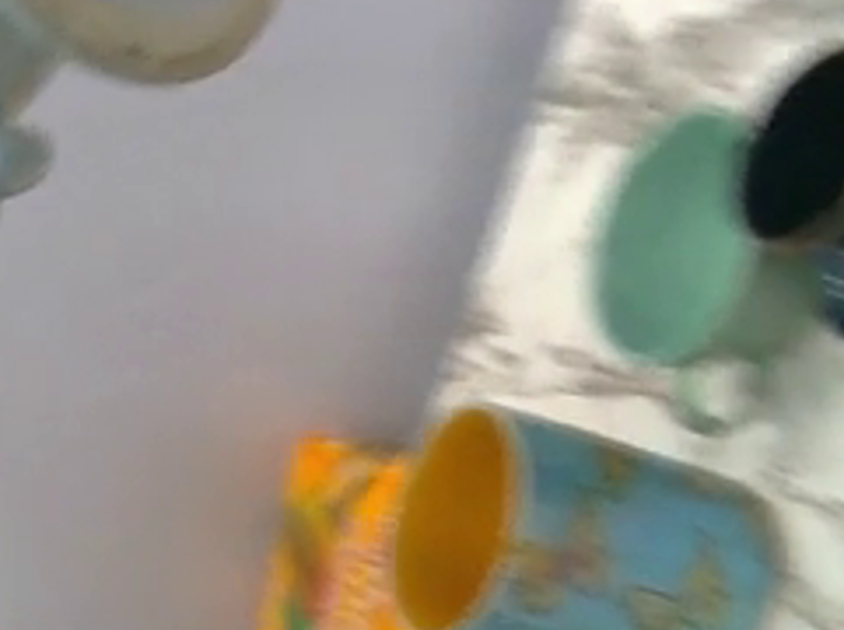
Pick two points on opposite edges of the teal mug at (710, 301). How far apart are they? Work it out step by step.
True size: about 10.4 cm
Edges: (638, 153), (760, 401)
Size in pixels = sqrt((760 - 638)^2 + (401 - 153)^2) = 276 px
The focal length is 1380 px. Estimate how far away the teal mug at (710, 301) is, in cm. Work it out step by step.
Depth = focal length * true size / size in pixels = 1380 * 10.4 / 276 = 52.0 cm
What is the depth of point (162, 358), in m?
0.70
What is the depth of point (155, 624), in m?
0.74
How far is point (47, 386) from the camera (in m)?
0.68
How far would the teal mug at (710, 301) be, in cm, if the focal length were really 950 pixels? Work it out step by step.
Depth = focal length * true size / size in pixels = 950 * 10.4 / 276 = 35.8 cm
